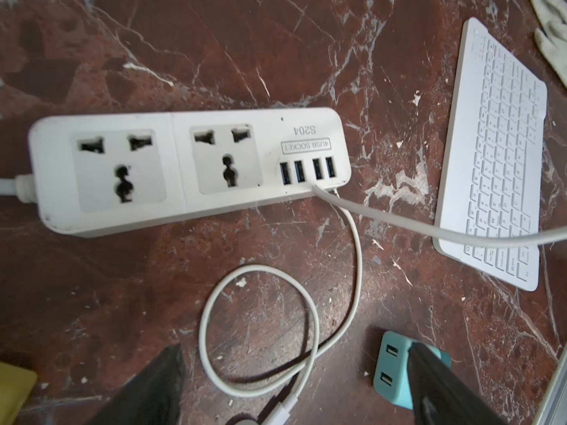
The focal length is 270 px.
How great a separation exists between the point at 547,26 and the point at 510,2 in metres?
0.072

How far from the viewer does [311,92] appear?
7.96 inches

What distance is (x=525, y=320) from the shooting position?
267 millimetres

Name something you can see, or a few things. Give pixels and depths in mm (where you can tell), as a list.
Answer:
- white cable (359, 265)
- small connector (277, 416): 163 mm

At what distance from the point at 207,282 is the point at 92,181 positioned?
0.077 meters

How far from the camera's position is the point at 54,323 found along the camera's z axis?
0.448 ft

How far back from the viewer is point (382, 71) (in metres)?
0.231

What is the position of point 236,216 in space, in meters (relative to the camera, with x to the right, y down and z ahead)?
(-0.030, 0.002, 0.173)

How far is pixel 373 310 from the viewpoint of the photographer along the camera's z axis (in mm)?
203

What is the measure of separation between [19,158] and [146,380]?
13.0 centimetres

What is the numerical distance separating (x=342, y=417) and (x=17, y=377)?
0.181 metres

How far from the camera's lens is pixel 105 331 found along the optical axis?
0.470 ft

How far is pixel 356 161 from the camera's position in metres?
0.211

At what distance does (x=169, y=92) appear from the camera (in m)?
0.166

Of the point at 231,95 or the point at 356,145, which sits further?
the point at 356,145

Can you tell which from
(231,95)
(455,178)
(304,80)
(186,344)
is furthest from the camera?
(455,178)

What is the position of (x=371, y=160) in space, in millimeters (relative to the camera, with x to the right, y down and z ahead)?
(73, -41, 216)

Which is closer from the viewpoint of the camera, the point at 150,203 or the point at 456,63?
the point at 150,203
